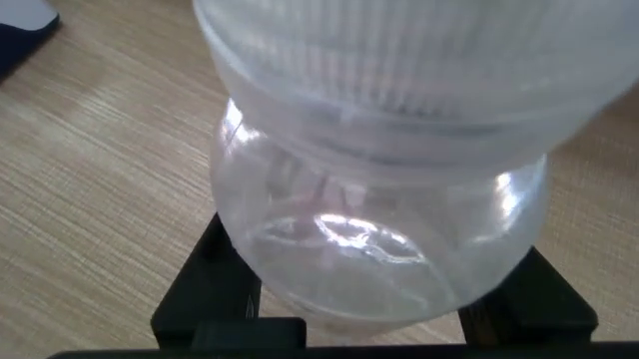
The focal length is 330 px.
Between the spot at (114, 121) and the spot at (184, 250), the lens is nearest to the spot at (184, 250).
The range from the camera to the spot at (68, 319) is 18.3 cm.
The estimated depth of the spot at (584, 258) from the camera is 20.5 cm.
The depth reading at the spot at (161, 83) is 25.6 cm.
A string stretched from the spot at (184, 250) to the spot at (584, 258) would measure 25.1 cm.
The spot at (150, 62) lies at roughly 26.6 cm from the camera.
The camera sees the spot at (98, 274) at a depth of 19.3 cm.
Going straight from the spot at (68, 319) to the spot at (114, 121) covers 13.6 cm.
